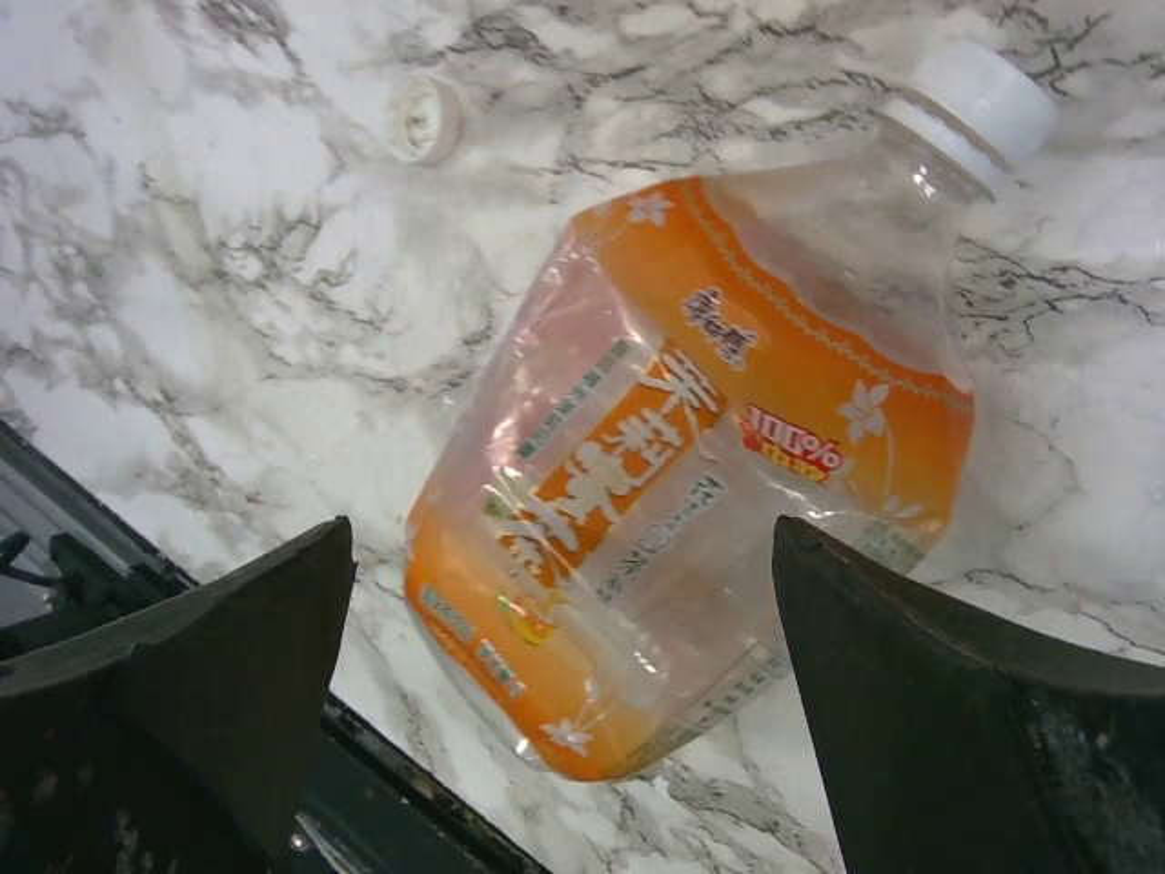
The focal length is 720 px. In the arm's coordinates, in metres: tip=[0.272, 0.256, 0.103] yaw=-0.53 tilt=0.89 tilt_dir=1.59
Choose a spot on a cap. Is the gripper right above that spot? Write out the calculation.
Cap: at (985, 91)
Spot straight below the gripper: (612, 514)
Offset right in the image ≈ 0.072 m
Offset up in the image ≈ 0.084 m
Image right, in the arm's axes = (cos(yaw), sin(yaw)) = (cos(-0.53), sin(-0.53)) = (0.863, -0.506)
Image up, in the arm's axes = (-sin(yaw), cos(yaw)) = (0.506, 0.863)
Move = offset right * image right + offset up * image up = 0.072 * (0.863, -0.506) + 0.084 * (0.506, 0.863) = (0.105, 0.036) m
New position = tip + move = (0.272, 0.256) + (0.105, 0.036) = (0.377, 0.292) m
Length of the move = sqrt(0.105^2 + 0.036^2) = 0.111 m
Lined up (within 0.02 m)? 0.111 >= 0.02, so no
